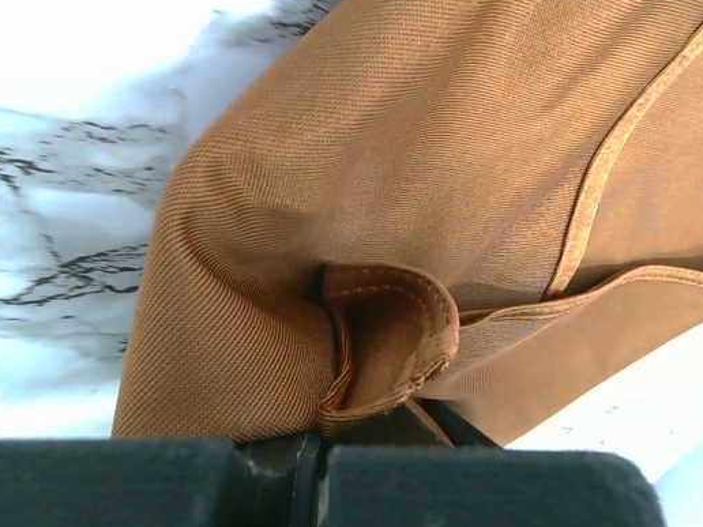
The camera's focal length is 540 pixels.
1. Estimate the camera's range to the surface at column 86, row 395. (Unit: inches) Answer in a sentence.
It's about 4.9 inches away.
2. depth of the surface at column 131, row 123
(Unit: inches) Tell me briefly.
Roughly 3.6 inches from the viewpoint.
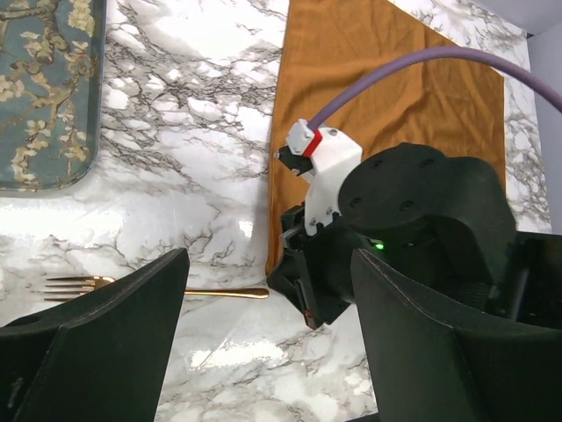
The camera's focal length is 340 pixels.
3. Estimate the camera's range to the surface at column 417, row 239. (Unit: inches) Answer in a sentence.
It's about 6.1 inches away.
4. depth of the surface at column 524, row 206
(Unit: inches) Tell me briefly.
Roughly 26.2 inches from the viewpoint.
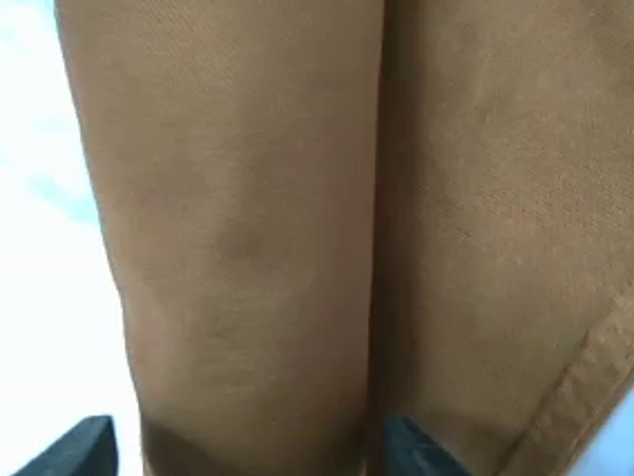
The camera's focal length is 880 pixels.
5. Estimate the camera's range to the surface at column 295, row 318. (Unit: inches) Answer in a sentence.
It's about 5.4 inches away.
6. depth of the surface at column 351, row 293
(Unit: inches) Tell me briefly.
Roughly 5.6 inches from the viewpoint.
